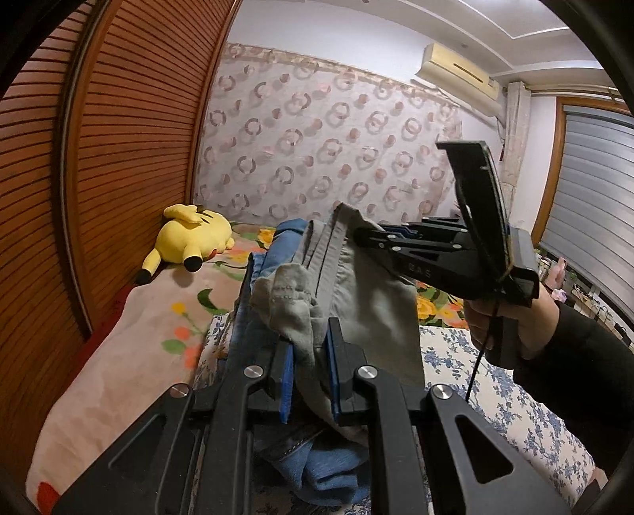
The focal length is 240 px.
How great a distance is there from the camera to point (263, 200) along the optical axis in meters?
1.958

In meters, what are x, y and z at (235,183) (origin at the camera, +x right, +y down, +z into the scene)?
(-0.614, -0.689, 1.882)

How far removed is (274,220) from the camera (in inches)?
80.23

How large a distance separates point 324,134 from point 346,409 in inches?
78.98

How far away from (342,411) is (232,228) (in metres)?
1.260

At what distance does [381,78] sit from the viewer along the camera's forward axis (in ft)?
4.982

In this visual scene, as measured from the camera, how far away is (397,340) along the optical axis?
0.163 metres

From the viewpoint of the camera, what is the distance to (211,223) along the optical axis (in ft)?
3.080

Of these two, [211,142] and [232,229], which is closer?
[232,229]

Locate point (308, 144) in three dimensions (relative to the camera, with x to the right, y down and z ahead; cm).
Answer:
(-1.6, -96.4, 177.7)

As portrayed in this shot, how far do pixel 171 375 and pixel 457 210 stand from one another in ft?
7.886

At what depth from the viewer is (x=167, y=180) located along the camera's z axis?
2.588ft

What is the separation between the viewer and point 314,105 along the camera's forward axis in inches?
64.30

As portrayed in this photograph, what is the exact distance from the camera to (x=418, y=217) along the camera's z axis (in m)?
2.028

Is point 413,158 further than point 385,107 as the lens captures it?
Yes

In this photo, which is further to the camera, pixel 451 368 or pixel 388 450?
pixel 451 368

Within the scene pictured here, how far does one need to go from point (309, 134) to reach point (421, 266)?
188.1 cm

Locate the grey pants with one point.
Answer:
[357,301]
